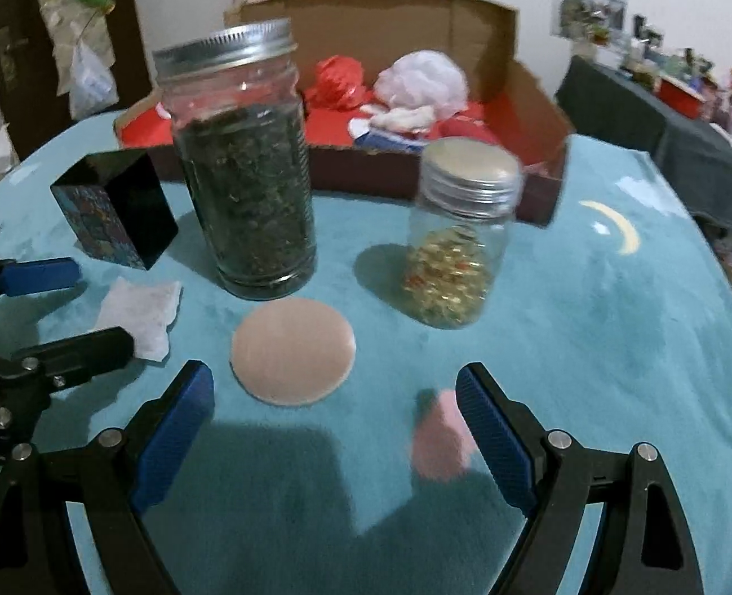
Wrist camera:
what's the real distance point [155, 260] to point [306, 293]
Answer:
10 cm
Checking: how far is point [100, 107] from my camera right now?
Answer:
88 cm
Tell me which of point [240, 437] and point [306, 293] is more distant from the lens.
Answer:
point [306, 293]
